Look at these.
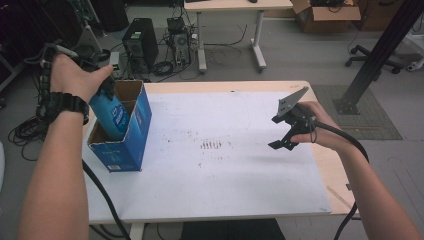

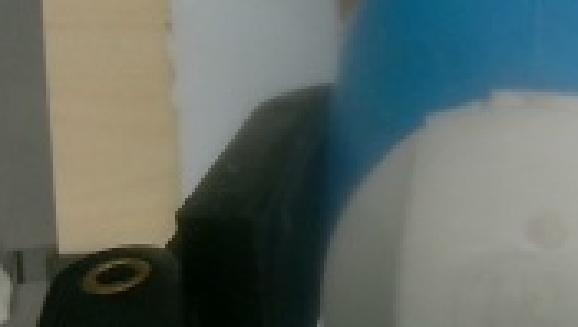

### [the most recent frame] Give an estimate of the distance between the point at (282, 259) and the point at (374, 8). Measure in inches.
1.3 inches

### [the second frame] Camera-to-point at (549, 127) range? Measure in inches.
2.6 inches

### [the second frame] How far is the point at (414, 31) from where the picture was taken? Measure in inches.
3.1 inches

